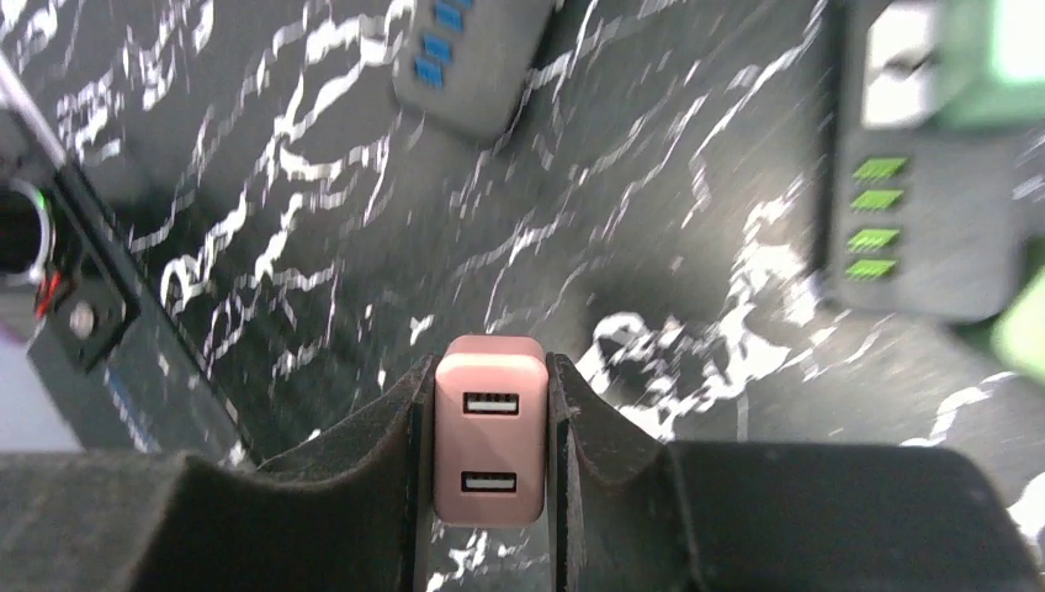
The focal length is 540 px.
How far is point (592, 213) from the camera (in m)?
0.23
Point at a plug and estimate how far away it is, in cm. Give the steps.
Position in the image: (491, 373)
Opposite edges: (435, 430), (545, 432)
Size in the image = sqrt((545 - 435)^2 + (432 - 430)^2) = 110 px
True size: about 2.5 cm
Depth = focal length * true size / size in the image = 540 * 2.5 / 110 = 12.3 cm
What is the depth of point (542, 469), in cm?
12.1
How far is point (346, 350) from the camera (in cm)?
27.9
